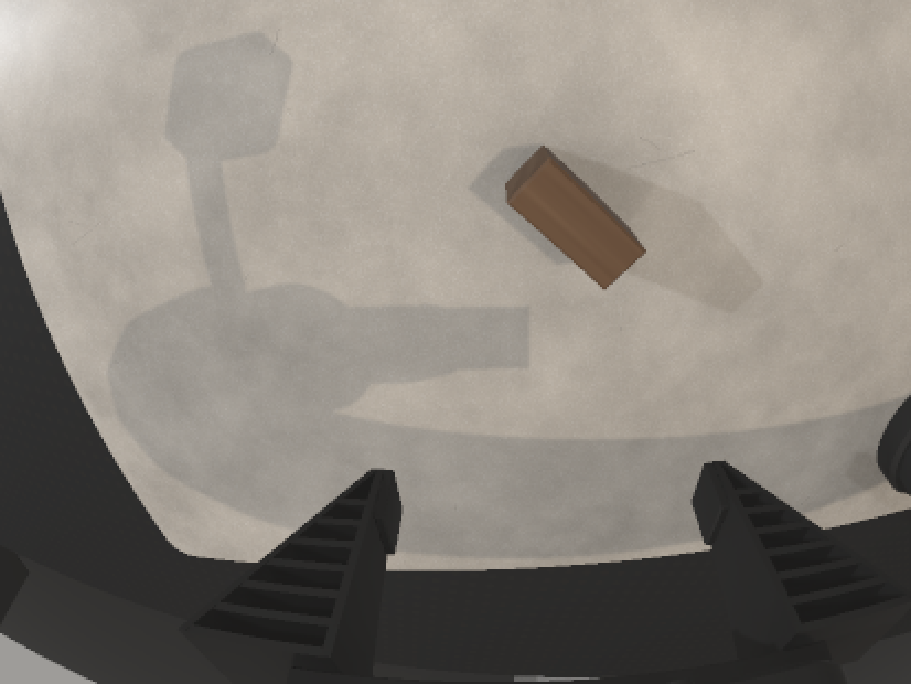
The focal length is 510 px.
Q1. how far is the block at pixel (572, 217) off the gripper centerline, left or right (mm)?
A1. 10 millimeters right

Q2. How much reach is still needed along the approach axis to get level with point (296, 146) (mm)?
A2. 102 millimeters

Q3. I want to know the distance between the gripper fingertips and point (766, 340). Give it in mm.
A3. 152 millimeters

